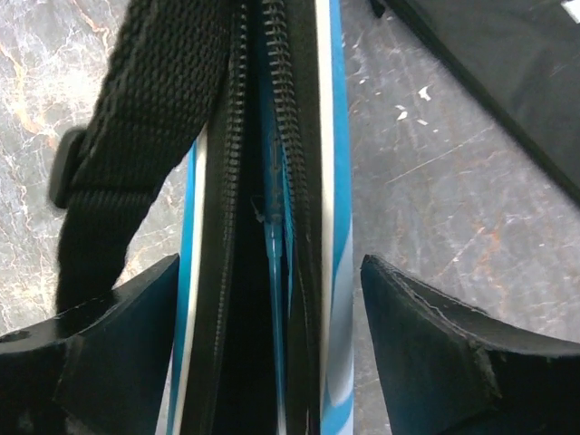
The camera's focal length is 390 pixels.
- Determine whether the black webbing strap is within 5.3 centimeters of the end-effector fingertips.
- no
